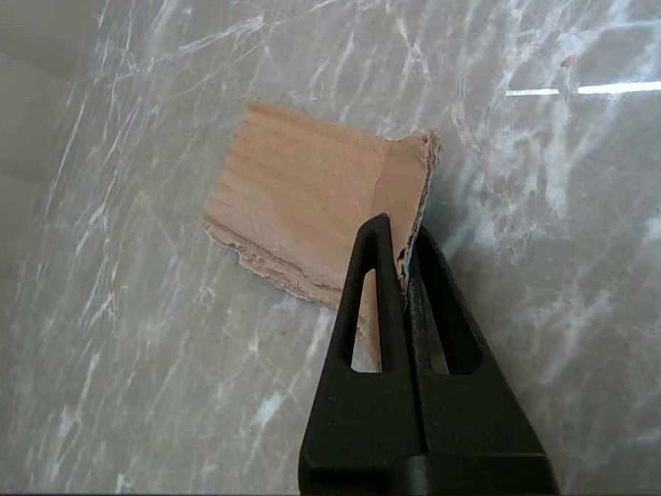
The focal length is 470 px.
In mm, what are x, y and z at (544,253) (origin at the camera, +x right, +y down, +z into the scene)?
(51, 1, 110)

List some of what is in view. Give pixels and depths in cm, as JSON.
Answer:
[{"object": "tabletop", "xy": [613, 276], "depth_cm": 9.9}]

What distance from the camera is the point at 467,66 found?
0.449ft

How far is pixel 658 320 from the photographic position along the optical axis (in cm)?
9.2

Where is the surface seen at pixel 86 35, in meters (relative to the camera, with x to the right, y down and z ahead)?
(-0.183, -0.159, 0.357)

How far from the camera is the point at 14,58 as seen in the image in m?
0.329

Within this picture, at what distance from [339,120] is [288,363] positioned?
0.280ft

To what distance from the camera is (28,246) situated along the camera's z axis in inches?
12.93

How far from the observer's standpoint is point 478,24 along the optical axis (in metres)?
0.138

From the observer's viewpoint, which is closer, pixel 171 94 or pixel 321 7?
pixel 321 7

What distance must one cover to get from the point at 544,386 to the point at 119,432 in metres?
0.178

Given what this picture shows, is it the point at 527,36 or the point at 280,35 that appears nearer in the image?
the point at 527,36

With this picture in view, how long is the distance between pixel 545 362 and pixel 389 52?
4.38 inches

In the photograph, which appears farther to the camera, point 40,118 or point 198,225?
point 40,118

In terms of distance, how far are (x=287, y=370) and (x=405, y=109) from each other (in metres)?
0.092

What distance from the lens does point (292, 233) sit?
0.158 metres

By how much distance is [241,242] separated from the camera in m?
0.174

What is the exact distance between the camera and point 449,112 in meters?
0.137
